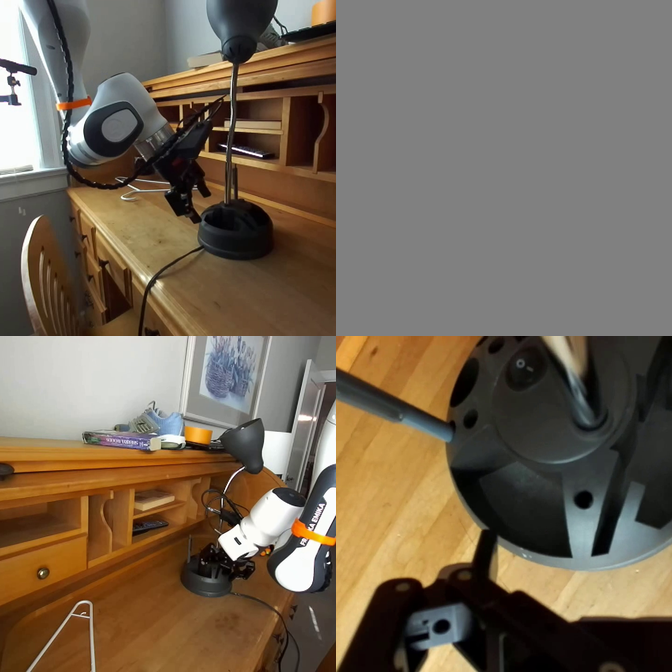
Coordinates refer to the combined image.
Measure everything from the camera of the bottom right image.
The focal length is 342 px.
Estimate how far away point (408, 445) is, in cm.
28.7
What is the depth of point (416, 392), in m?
0.291
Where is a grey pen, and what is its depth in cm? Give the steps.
Location: (359, 389)
Opposite edges: (352, 406), (364, 381)
Apparent span = √((364 - 352)² + (406 - 381)²) = 28 px
True span ≈ 1.2 cm
Distance = focal length × true span / apparent span = 342 × 1.2 / 28 = 14.7 cm
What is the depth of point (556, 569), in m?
0.237
